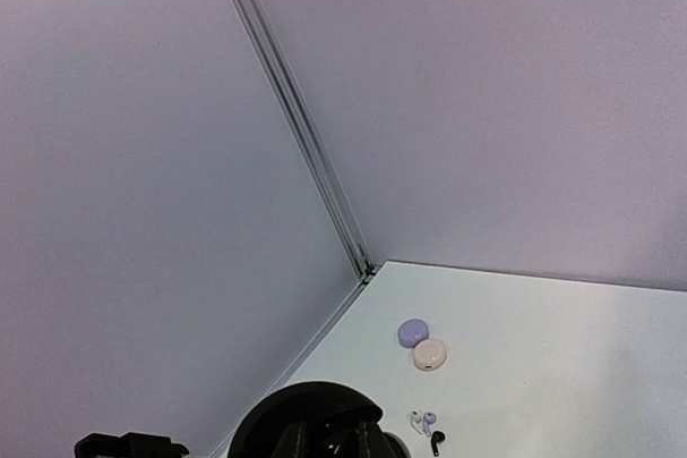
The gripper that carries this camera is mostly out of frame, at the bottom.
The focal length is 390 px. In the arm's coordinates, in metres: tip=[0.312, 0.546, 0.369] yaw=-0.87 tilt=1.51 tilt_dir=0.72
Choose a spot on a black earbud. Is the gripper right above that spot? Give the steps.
Black earbud: at (439, 437)
Going straight down, the gripper lands at: (334, 443)
Offset right in the picture ≈ -0.003 m
Offset up in the picture ≈ 0.199 m
Picture right, in the arm's axes = (cos(yaw), sin(yaw)) = (cos(-0.87), sin(-0.87)) = (0.645, -0.764)
Picture up, in the arm's axes = (-sin(yaw), cos(yaw)) = (0.764, 0.645)
Move = offset right × picture right + offset up × picture up = -0.003 × (0.645, -0.764) + 0.199 × (0.764, 0.645) = (0.150, 0.131) m
New position = tip + move = (0.312, 0.546) + (0.150, 0.131) = (0.462, 0.677) m
Length of the move = √(0.150² + 0.131²) = 0.199 m
Lined up (within 0.02 m)? 0.199 ≥ 0.02, so no
